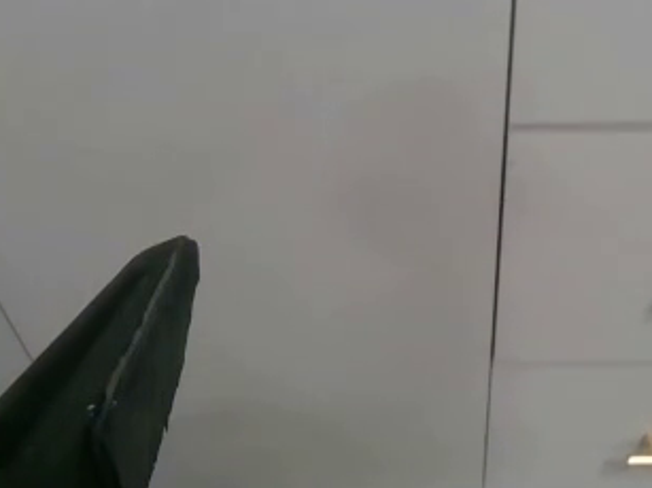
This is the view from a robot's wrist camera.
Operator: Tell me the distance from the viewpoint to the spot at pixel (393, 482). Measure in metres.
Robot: about 0.678 m
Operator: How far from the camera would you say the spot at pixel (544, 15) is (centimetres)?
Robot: about 36.9 cm
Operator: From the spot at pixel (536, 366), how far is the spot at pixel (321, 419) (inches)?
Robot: about 8.0 in
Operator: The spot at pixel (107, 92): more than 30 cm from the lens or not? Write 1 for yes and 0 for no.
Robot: 1
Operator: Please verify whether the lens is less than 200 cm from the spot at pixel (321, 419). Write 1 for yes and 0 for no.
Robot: 1
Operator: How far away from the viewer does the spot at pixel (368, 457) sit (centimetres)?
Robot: about 65.5 cm
